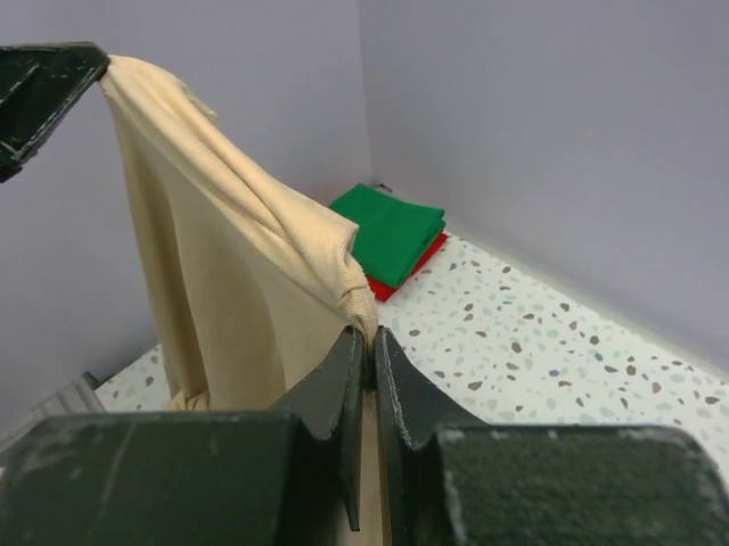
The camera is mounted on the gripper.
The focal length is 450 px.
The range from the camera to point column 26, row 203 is 0.60 m.
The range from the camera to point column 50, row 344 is 0.72 m.
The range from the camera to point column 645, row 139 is 0.58 m.
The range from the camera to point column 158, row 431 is 0.03 m.
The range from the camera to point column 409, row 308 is 0.83 m.
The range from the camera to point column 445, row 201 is 0.95 m.
